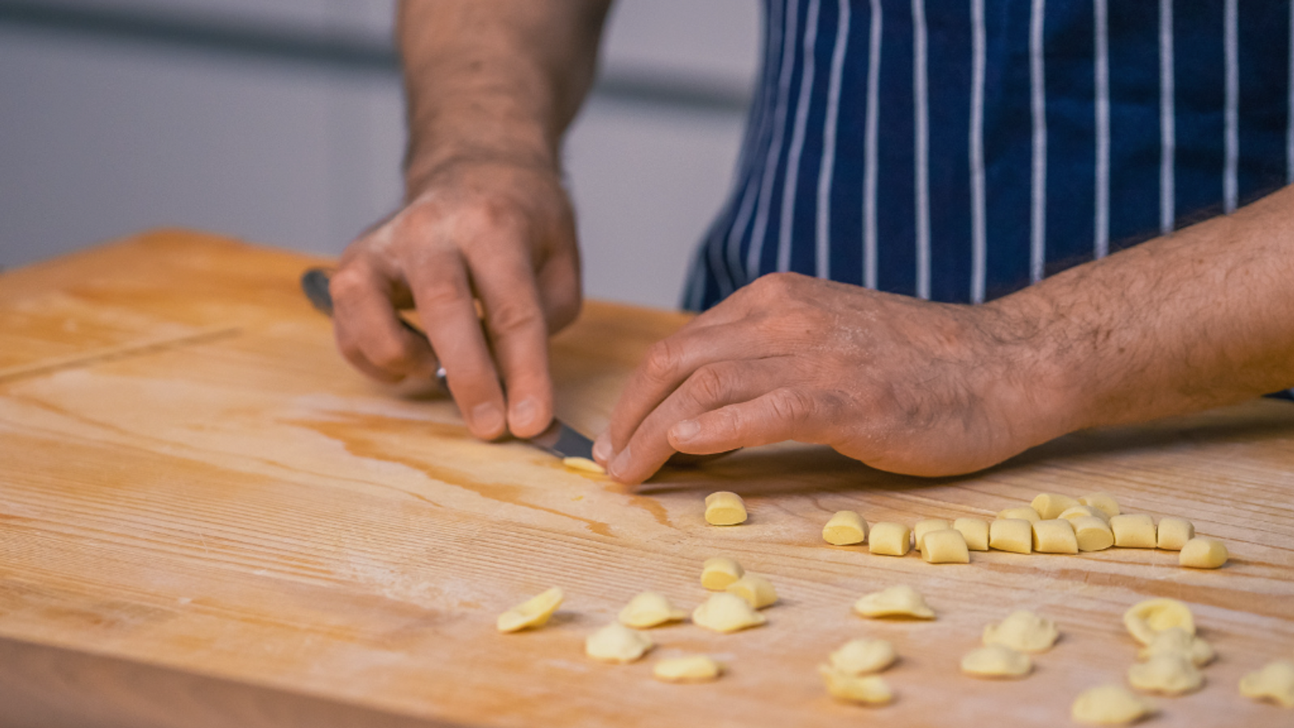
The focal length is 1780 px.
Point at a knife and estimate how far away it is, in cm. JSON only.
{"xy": [545, 438], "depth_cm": 71.9}
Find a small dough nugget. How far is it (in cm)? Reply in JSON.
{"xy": [894, 604], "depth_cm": 56.6}
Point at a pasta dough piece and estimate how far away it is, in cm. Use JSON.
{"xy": [1022, 632], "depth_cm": 54.9}
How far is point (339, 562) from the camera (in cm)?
60.6
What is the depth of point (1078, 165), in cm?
80.7
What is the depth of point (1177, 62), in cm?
78.4
